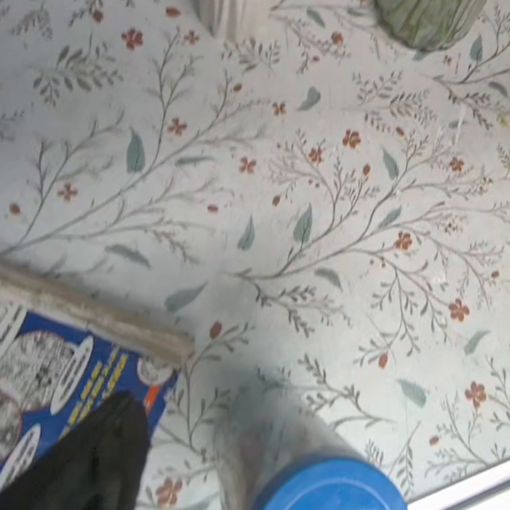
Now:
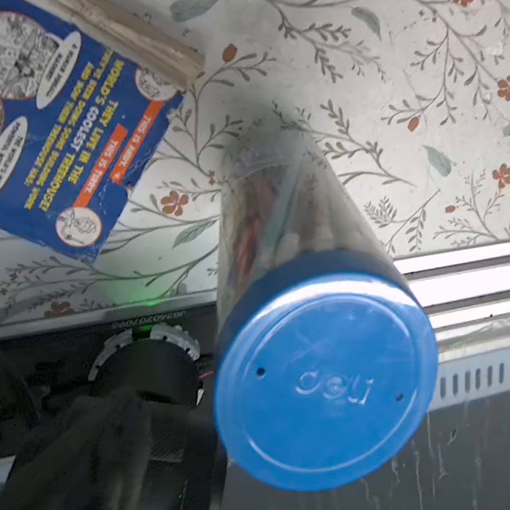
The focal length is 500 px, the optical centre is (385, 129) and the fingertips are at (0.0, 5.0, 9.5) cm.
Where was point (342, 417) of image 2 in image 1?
out of view
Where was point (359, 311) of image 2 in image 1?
[344, 492]
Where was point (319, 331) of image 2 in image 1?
out of view
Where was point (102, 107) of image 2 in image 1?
[107, 401]
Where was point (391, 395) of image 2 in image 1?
out of view
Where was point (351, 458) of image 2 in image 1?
out of view
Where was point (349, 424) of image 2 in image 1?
out of view
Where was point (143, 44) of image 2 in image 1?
[144, 336]
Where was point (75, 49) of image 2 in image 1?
[88, 352]
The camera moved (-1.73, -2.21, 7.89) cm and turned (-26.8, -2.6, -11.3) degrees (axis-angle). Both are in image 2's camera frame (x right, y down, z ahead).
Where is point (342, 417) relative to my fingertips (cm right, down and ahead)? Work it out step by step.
Match in image 1: out of view, so can't triangulate
Depth: about 14.3 cm
Right of the camera: about -1.2 cm
Down from the camera: about 7.7 cm
Offset = (right, down, depth) - fingertips = (-1.2, 7.7, 14.3) - (0.0, 5.0, 9.5) = (-1.2, 2.7, 4.8) cm
Is that point where the fingertips would close? no
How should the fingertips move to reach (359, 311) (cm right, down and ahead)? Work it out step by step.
Match in image 1: (344, 492)
Lens distortion: small, but non-square pixels can throw off triangulation
Depth: about 13.7 cm
Right of the camera: about -0.7 cm
Down from the camera: about 4.7 cm
Offset = (right, down, depth) - fingertips = (-0.7, 4.7, 13.7) - (0.0, 5.0, 9.5) = (-0.7, -0.3, 4.2) cm
Is that point where the fingertips would close? no
